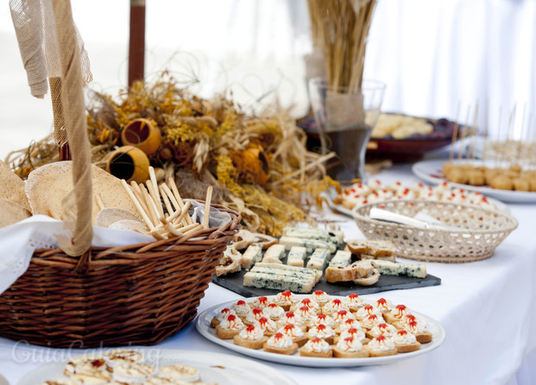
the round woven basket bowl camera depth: 1.56 m.
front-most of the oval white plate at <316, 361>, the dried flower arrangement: The oval white plate.
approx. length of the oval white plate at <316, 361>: 0.30 m.
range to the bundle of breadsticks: 1.34 m.
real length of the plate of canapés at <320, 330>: 0.31 m.
